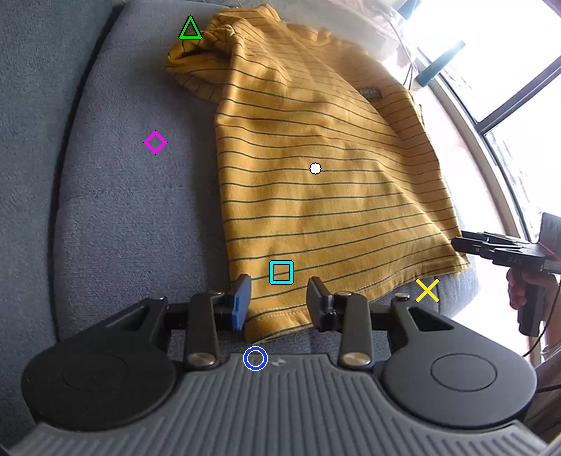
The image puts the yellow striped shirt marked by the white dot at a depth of 234 mm.
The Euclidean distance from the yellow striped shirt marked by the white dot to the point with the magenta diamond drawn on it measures 142 mm.
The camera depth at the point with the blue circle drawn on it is 61 mm.
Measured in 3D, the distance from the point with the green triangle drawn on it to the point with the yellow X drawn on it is 442 mm.
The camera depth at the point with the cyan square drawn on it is 179 mm.
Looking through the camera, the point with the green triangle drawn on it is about 256 mm away.
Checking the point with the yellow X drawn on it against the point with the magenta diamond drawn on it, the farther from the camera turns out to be the point with the yellow X drawn on it.
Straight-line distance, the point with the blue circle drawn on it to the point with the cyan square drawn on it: 118 mm.
